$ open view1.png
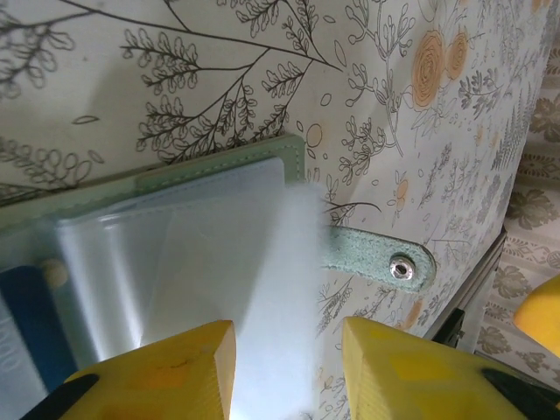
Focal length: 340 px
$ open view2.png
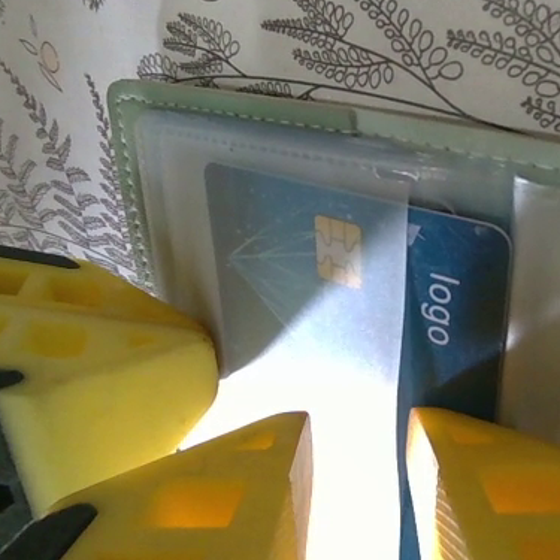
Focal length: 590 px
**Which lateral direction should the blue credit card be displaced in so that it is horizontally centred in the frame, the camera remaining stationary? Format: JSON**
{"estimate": "left"}

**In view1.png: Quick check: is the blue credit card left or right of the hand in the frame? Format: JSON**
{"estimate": "left"}

